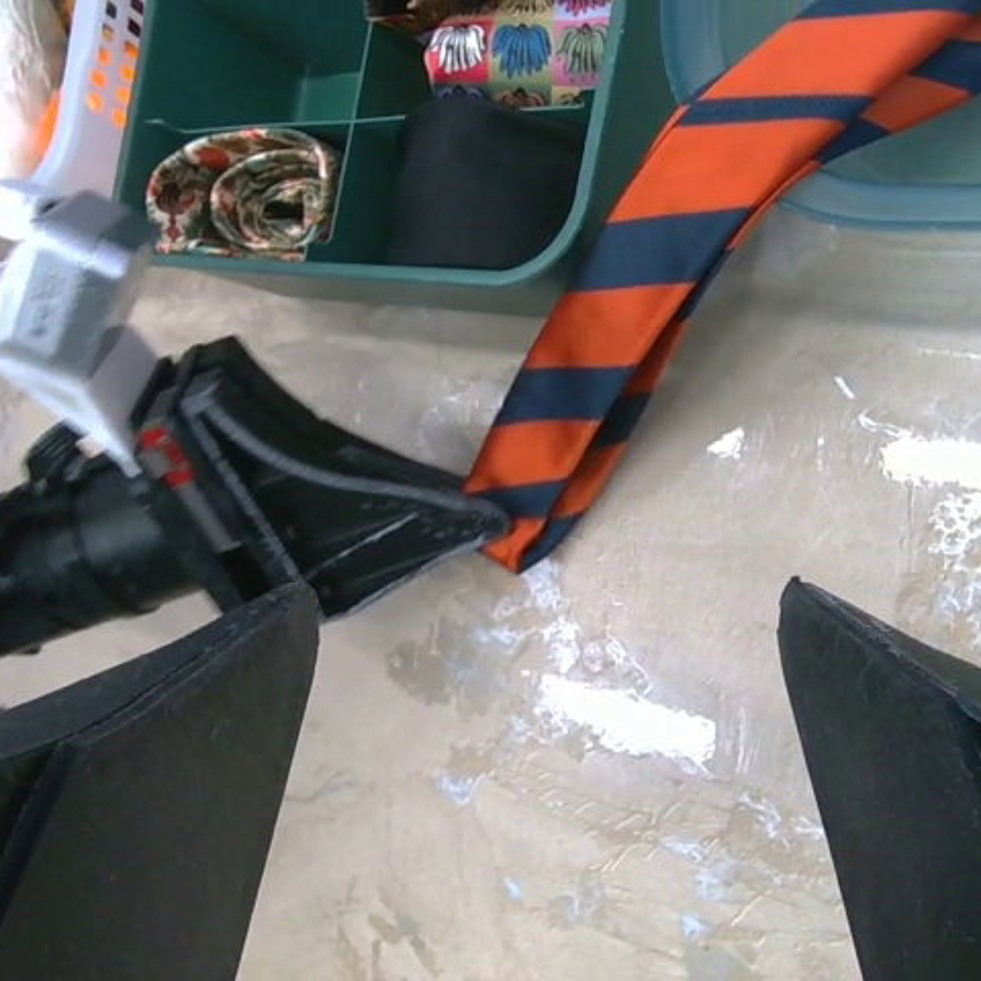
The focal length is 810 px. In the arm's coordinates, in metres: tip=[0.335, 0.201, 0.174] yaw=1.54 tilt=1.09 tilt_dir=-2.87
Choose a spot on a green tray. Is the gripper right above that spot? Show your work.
Green tray: pixel (305, 66)
Spot straight below the gripper: (764, 604)
Offset right in the picture ≈ -0.213 m
Offset up in the picture ≈ 0.267 m
Picture right, in the arm's axes = (cos(yaw), sin(yaw)) = (cos(1.54), sin(1.54)) = (0.031, 1.000)
Picture up, in the arm's axes = (-sin(yaw), cos(yaw)) = (-1.000, 0.031)
Move = offset right × picture right + offset up × picture up = -0.213 × (0.031, 1.000) + 0.267 × (-1.000, 0.031) = (-0.274, -0.205) m
New position = tip + move = (0.335, 0.201) + (-0.274, -0.205) = (0.061, -0.004) m
Length of the move = √((-0.274)² + (-0.205)²) = 0.342 m
Lined up (within 0.02 m)? 0.342 ≥ 0.02, so no
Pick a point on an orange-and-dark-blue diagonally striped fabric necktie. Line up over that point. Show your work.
Orange-and-dark-blue diagonally striped fabric necktie: pixel (851, 72)
Spot straight below the gripper: (764, 604)
Offset right in the picture ≈ 0.049 m
Offset up in the picture ≈ 0.134 m
Picture right, in the arm's axes = (cos(yaw), sin(yaw)) = (cos(1.54), sin(1.54)) = (0.031, 1.000)
Picture up, in the arm's axes = (-sin(yaw), cos(yaw)) = (-1.000, 0.031)
Move = offset right × picture right + offset up × picture up = 0.049 × (0.031, 1.000) + 0.134 × (-1.000, 0.031) = (-0.132, 0.053) m
New position = tip + move = (0.335, 0.201) + (-0.132, 0.053) = (0.203, 0.254) m
Length of the move = √((-0.132)² + 0.053²) = 0.142 m
Lined up before moving (within 0.02 m)? 0.142 ≥ 0.02, so no
